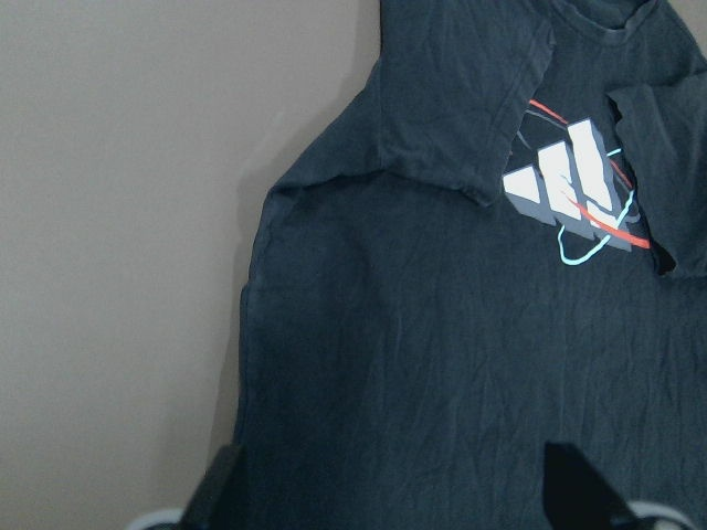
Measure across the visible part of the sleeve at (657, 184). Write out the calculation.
True size ≈ 16.7 cm
Opposite edges: (657, 86), (657, 262)
Size in the image = 262 − 86 = 176 px
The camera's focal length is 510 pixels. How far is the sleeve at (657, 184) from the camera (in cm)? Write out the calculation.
Depth = focal length × true size / size in the image = 510 × 16.7 / 176 = 48.4 cm
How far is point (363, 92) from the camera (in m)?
0.35
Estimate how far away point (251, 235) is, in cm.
31.9
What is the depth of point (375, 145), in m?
0.34
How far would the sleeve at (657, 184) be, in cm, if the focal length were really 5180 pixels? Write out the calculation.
Depth = focal length × true size / size in the image = 5180 × 16.7 / 176 = 491.5 cm
